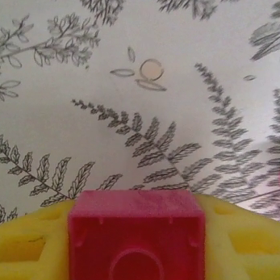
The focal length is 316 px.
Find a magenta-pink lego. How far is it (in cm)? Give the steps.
Position in the image: (136, 244)
Opposite edges: (69, 241), (204, 241)
Span in the image = 204 - 69 = 135 px
Real span ~ 2.9 cm
Distance from the camera = focal length * real span / span in the image = 316 * 2.9 / 135 = 6.8 cm
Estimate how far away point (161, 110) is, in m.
0.106
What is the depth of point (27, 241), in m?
0.072
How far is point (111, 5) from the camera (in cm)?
10.7
